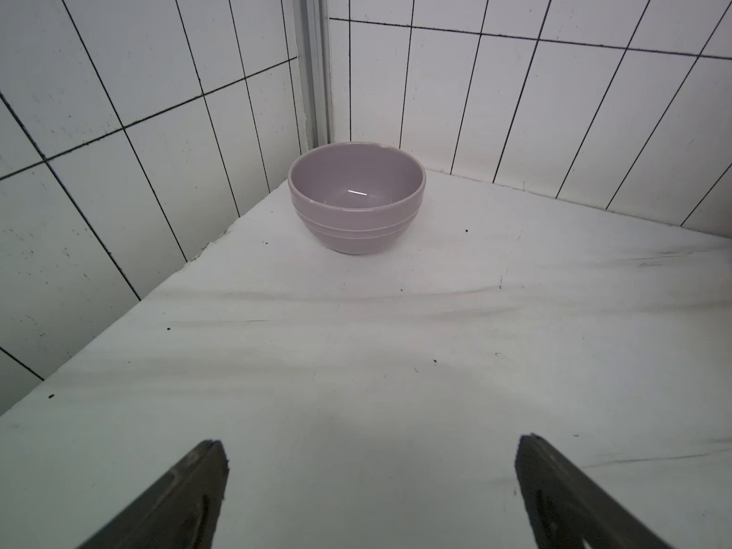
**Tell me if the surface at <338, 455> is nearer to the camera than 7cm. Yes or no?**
no

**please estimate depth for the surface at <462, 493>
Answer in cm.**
15.5cm

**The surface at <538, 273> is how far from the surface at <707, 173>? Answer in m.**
0.234m

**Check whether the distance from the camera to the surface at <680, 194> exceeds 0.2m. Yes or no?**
yes

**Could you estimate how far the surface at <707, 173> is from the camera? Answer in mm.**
324mm

